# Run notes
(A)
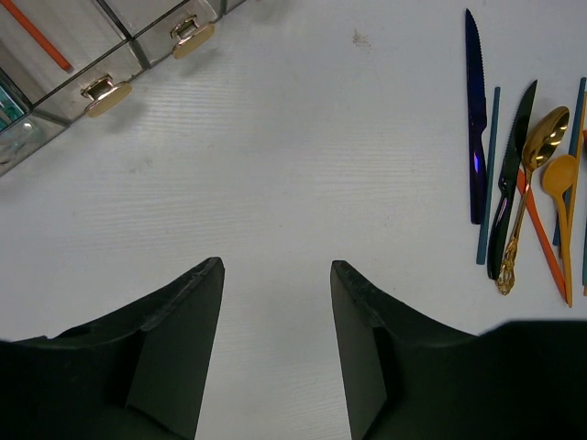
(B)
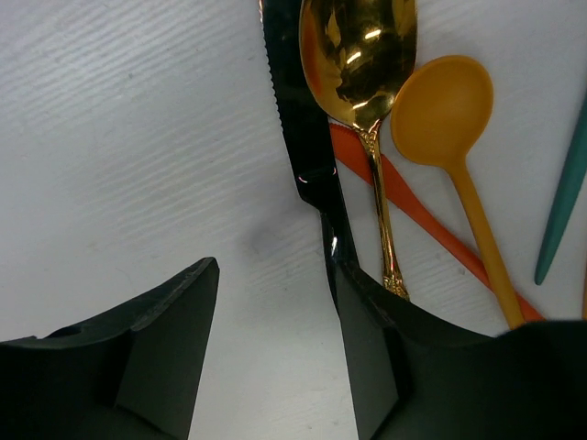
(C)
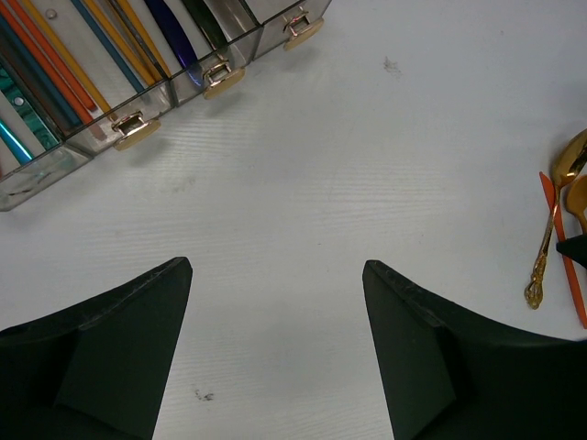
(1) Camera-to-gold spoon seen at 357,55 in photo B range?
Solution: approx. 12.1 centimeters
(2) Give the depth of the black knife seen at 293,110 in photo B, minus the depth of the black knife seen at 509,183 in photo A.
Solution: -23.4 centimeters
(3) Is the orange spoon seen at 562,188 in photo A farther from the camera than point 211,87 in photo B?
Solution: yes
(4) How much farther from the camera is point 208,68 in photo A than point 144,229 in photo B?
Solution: 13.8 centimeters
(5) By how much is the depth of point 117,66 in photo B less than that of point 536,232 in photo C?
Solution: 25.1 centimeters
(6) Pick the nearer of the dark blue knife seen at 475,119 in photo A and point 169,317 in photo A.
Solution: point 169,317 in photo A
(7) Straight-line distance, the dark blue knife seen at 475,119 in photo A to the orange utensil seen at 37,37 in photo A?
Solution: approx. 39.7 centimeters
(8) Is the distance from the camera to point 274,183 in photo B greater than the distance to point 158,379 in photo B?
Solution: yes
